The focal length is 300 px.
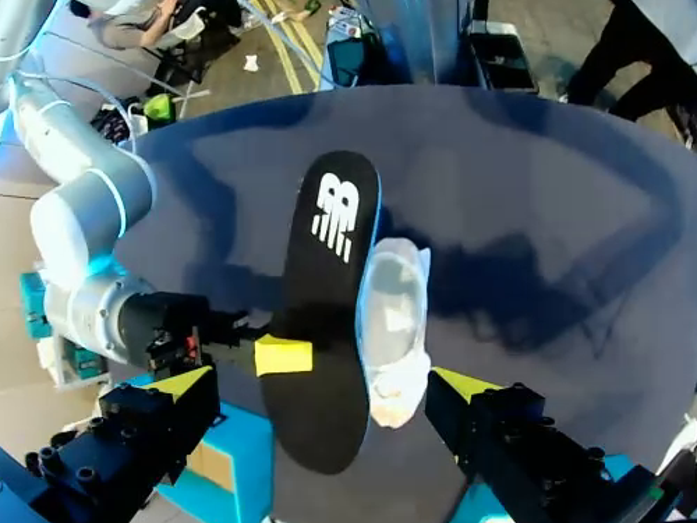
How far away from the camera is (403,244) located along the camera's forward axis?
362 millimetres

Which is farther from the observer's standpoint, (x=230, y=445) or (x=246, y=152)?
(x=246, y=152)

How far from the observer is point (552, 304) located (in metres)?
0.382

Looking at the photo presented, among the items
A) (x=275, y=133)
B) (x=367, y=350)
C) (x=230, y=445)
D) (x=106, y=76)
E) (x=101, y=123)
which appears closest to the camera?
(x=367, y=350)

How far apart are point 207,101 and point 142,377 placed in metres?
1.680

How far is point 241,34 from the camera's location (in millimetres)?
1473

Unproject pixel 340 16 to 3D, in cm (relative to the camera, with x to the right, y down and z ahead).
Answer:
(-0.5, -96.4, 86.3)

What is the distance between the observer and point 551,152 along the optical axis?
1.241 ft

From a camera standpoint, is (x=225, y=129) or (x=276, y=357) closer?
(x=276, y=357)

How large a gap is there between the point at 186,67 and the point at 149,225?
1.732m

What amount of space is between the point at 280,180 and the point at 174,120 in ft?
5.695

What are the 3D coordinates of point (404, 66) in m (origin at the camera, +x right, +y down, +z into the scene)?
(0.190, -0.608, 0.767)

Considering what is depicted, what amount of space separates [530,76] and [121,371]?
1669 millimetres

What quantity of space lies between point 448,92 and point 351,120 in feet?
0.585

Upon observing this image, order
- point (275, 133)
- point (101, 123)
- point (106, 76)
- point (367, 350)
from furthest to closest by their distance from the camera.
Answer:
point (106, 76) → point (101, 123) → point (275, 133) → point (367, 350)

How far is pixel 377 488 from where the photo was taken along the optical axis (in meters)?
0.453

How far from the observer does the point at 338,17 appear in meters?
0.872

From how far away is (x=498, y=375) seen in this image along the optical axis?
0.404 m

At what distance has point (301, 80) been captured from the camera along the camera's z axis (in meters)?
1.324

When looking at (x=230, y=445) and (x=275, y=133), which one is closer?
(x=230, y=445)

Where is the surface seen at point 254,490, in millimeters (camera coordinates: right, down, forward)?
(-178, 464, 441)

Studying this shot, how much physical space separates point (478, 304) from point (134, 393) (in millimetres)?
441

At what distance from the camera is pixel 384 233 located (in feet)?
1.513
